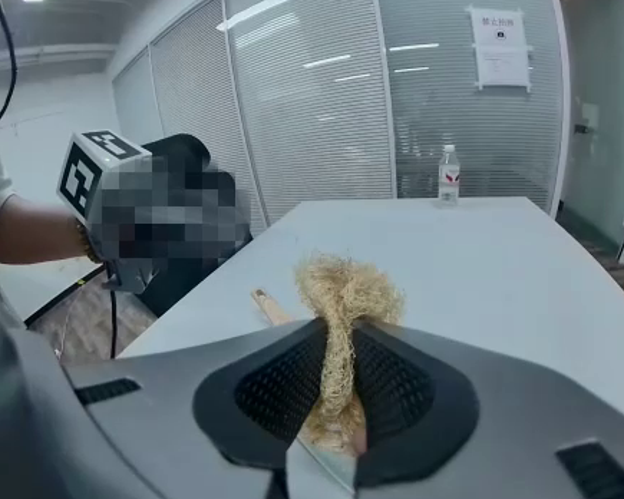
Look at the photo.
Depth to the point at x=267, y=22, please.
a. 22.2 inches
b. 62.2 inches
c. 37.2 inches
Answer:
c. 37.2 inches
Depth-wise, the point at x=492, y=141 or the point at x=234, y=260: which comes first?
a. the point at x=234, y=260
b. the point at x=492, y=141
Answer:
a. the point at x=234, y=260
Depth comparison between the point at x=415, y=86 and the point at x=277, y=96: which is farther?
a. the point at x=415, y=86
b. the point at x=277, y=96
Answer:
b. the point at x=277, y=96
